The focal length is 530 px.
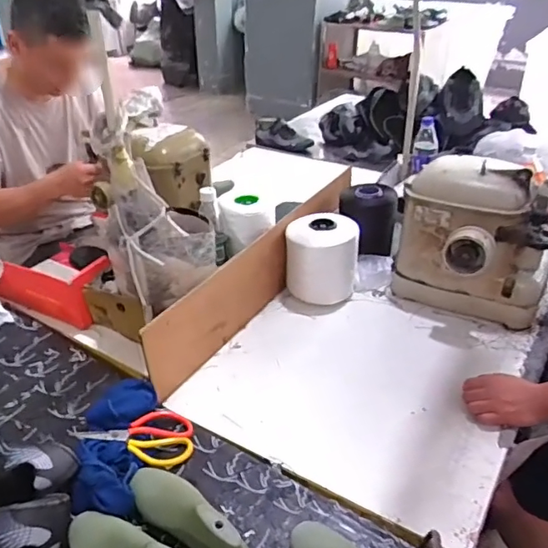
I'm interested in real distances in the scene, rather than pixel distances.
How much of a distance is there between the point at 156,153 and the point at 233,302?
0.369 meters

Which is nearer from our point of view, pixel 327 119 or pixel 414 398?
pixel 414 398

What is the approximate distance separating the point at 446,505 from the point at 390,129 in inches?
50.82

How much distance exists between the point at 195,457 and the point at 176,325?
0.226 m

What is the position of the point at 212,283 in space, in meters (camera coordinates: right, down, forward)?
(-0.114, 0.018, 0.961)

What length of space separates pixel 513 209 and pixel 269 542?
70.4cm

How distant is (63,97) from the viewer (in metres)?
1.442

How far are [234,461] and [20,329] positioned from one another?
0.517 metres

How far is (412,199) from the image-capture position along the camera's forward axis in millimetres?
1067

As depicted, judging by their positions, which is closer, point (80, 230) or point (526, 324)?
point (526, 324)

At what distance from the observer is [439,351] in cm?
102.4

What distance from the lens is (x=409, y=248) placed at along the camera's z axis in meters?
1.101

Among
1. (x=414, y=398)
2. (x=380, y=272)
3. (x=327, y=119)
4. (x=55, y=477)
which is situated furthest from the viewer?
(x=327, y=119)

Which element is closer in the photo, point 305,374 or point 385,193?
point 305,374

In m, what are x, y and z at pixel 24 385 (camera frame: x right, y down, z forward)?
(-0.439, 0.196, 0.882)

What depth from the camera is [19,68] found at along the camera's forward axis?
1288 millimetres

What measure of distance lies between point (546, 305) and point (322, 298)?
46.3 cm

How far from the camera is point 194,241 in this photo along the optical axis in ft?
2.986

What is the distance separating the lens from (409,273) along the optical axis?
3.653ft

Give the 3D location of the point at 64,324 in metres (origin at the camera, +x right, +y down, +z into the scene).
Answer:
(-0.430, 0.102, 1.045)

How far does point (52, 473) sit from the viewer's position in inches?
26.34

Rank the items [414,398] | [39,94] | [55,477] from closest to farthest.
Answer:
[55,477]
[414,398]
[39,94]

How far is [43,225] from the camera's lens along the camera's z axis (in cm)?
150.9
